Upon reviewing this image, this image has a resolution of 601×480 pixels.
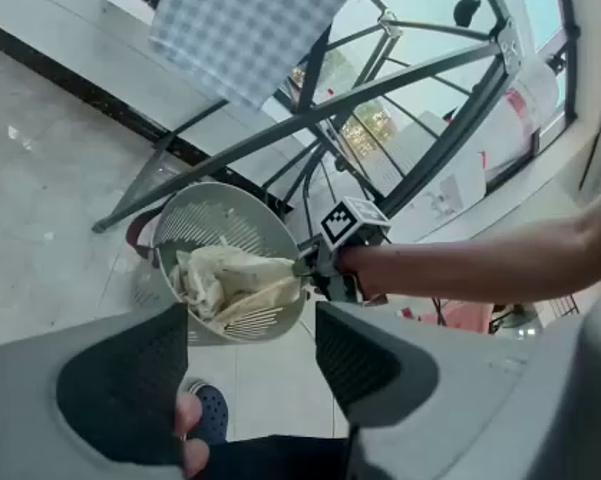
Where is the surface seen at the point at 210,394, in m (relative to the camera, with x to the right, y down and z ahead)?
(-0.191, 0.373, 0.440)

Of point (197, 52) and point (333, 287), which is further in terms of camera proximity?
point (333, 287)

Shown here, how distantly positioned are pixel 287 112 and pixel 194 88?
477 mm

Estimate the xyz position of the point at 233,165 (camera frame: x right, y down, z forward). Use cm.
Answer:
(-27.2, -30.4, 82.1)

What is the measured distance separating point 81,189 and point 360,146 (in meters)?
1.406

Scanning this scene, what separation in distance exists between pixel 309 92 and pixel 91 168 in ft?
2.137

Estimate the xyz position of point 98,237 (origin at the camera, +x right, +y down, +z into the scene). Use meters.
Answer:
(-0.502, 0.014, 0.407)

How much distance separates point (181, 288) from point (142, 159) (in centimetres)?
48.6

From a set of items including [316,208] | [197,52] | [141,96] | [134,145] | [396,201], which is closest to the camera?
[197,52]

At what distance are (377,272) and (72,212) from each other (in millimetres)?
682

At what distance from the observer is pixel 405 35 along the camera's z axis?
750 millimetres

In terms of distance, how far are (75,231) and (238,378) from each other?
592 millimetres

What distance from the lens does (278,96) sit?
2.870 feet

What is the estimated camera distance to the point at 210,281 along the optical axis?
1.559 feet

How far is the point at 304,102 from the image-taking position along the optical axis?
10.45 inches

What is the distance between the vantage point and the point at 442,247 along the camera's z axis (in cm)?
27.5

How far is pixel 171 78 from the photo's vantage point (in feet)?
1.596

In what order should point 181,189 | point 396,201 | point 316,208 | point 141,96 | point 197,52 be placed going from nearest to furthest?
point 197,52 < point 181,189 < point 396,201 < point 141,96 < point 316,208

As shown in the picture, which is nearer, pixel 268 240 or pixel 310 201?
pixel 268 240

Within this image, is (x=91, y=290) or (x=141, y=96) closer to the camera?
(x=91, y=290)

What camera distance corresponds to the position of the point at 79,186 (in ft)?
1.285

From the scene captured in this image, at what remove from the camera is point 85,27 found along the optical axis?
0.251m

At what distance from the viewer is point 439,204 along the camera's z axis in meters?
0.701
